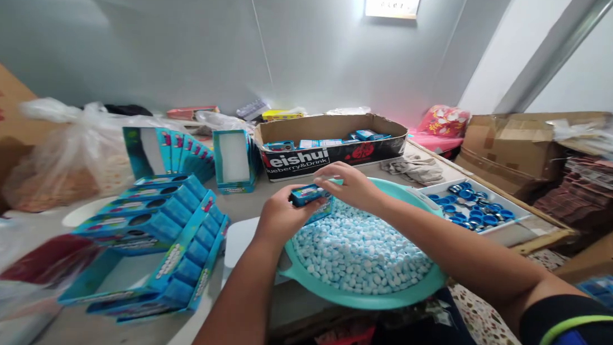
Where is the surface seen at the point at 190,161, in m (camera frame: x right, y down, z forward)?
(-0.336, -0.046, 0.610)

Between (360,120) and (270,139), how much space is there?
16.75 inches

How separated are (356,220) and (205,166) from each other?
0.536 meters

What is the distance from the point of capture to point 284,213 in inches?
11.51

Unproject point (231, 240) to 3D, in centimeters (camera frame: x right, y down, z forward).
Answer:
(-15.1, 18.9, 42.5)

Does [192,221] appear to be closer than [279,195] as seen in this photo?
No

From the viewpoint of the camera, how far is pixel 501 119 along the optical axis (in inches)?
33.55

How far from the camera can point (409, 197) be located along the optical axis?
36.3cm

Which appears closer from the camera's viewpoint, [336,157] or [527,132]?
[336,157]

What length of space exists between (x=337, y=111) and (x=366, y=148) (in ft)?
2.436

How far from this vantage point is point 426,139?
1229 mm

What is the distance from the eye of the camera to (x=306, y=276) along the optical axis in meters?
0.277

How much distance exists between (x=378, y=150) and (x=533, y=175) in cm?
113.2

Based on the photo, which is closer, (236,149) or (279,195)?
(279,195)

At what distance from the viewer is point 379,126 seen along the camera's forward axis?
714 millimetres

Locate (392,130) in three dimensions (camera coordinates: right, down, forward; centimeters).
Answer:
(33.5, -21.9, 63.2)

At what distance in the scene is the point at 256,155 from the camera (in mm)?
622

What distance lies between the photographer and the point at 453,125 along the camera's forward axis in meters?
1.121

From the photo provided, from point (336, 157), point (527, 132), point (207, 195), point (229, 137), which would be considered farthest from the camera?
point (527, 132)

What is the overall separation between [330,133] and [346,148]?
319 millimetres

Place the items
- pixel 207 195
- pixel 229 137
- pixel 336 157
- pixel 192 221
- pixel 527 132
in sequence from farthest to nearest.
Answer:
pixel 527 132 > pixel 229 137 > pixel 336 157 > pixel 207 195 > pixel 192 221

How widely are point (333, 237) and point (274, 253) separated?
0.138 meters

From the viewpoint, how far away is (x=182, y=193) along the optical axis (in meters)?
0.355
